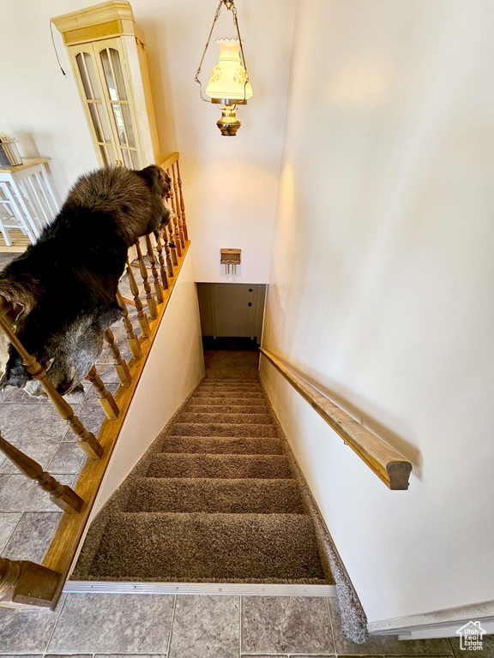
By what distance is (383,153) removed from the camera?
0.90 m

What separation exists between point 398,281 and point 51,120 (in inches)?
137

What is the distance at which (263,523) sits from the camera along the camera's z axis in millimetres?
1264

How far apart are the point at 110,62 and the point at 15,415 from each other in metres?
2.58

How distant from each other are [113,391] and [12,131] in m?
2.90

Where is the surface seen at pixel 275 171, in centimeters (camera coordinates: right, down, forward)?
(30, -162, 301)

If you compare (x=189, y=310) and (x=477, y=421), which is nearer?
(x=477, y=421)

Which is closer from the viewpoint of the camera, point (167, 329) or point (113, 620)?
point (113, 620)

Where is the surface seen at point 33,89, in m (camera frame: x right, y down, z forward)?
(-1.89, -2.12, 2.59)

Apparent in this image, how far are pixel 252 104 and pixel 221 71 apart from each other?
2.56 ft

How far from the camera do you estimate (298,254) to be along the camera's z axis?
212 centimetres

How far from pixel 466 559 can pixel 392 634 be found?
0.65 meters

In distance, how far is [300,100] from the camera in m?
2.09

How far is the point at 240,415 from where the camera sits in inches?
113

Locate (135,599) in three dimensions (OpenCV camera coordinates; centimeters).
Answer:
(-38, 92, 100)

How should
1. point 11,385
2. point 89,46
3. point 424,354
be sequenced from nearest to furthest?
point 424,354, point 11,385, point 89,46

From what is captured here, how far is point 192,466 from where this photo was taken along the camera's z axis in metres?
1.72

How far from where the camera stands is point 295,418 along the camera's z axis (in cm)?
202

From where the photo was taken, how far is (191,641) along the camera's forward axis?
94cm

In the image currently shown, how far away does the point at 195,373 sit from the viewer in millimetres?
4082

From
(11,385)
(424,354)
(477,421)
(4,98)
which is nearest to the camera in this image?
(477,421)

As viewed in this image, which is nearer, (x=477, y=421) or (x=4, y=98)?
(x=477, y=421)

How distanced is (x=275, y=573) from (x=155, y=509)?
612 mm
